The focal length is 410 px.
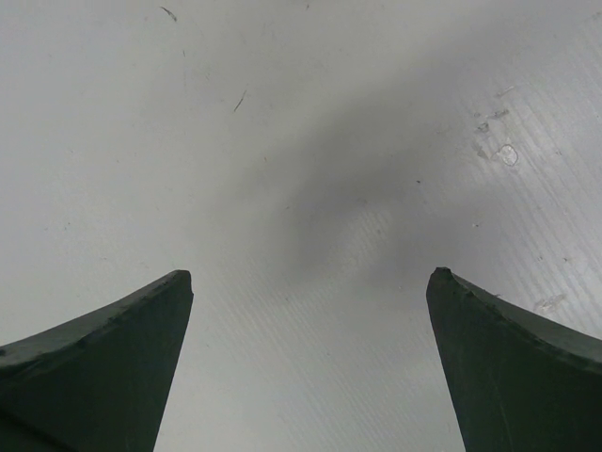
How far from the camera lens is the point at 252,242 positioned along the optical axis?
0.811 ft

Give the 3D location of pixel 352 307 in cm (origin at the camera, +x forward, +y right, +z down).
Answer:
(23.4, 2.9, 4.6)

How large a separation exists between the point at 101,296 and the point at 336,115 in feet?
0.688

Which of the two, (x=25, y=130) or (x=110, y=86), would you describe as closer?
(x=110, y=86)

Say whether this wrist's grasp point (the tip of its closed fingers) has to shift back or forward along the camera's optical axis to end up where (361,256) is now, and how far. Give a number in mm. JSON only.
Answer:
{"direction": "forward", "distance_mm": 77}

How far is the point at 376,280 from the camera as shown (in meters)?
0.226

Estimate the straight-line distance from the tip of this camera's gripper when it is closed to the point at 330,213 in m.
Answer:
0.084

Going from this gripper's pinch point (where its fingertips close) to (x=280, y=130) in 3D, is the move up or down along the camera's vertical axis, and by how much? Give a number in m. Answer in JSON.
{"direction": "up", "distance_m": 0.071}

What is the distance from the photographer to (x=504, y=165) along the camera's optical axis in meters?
0.195

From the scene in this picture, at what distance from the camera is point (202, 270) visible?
0.862 ft

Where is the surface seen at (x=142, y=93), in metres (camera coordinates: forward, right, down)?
(0.255, -0.099, -0.083)

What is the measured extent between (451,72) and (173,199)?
0.579 ft

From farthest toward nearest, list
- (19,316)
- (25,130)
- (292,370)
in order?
1. (19,316)
2. (25,130)
3. (292,370)

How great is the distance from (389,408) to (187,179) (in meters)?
0.184

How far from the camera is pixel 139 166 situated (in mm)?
265

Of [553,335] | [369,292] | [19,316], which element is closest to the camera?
[553,335]

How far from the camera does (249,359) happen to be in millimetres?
263

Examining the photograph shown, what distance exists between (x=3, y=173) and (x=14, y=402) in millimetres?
308

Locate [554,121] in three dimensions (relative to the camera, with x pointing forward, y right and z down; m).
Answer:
(0.185, 0.118, -0.049)

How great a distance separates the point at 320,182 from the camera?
0.744 ft

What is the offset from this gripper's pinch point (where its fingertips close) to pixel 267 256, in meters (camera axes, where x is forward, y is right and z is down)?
(0.096, -0.022, 0.001)

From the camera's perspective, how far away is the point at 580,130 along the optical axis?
0.598ft

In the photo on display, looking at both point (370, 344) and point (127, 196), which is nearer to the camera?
point (370, 344)

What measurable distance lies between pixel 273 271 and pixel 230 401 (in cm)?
10.0

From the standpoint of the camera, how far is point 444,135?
0.662 feet

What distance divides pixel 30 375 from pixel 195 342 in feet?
0.713
